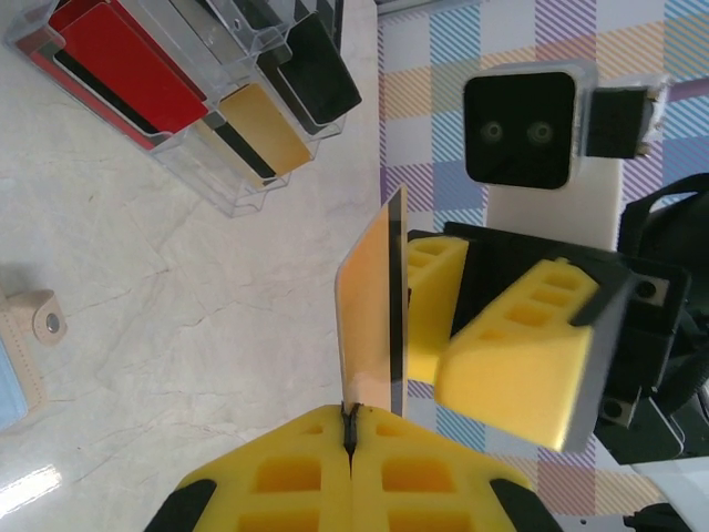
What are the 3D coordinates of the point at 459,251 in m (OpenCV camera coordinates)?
(0.040, -0.006, 0.158)

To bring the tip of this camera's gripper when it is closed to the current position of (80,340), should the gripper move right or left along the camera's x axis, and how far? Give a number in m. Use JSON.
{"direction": "left", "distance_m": 0.164}

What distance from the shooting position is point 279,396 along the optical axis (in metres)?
0.465

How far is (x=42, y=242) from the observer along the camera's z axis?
0.796 feet

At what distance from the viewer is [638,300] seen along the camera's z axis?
0.494ft

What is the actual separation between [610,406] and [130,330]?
28.1 centimetres

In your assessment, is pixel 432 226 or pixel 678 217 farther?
pixel 432 226

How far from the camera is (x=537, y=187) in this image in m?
0.162

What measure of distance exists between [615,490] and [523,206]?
67.0 cm

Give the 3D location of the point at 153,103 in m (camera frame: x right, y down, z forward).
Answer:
(-0.124, -0.105, 0.276)

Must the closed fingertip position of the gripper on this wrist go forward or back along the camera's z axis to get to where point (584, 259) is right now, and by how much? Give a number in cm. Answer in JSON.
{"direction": "forward", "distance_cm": 4.8}

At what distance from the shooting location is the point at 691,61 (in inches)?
24.51

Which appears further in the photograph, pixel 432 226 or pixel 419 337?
pixel 432 226

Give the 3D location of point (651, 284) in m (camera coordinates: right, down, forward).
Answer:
(0.105, 0.006, 0.149)

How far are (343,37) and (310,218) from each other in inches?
11.23

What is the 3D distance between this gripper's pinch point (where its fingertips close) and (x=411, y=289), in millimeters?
52

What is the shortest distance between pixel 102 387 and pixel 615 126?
1.003 ft

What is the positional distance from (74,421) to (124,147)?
0.580ft

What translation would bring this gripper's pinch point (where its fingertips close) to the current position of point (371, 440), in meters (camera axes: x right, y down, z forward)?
(0.003, -0.006, -0.019)

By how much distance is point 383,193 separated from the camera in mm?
814

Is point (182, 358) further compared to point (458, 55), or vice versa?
point (458, 55)

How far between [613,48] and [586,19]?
6.3 cm

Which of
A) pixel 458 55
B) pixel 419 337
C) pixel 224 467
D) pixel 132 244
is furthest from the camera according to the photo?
pixel 458 55

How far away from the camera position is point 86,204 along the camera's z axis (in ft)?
0.875

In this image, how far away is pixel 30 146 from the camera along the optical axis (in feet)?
0.778

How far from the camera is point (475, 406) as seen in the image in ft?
0.346

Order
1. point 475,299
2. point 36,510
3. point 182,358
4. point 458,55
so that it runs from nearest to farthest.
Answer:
point 475,299
point 36,510
point 182,358
point 458,55
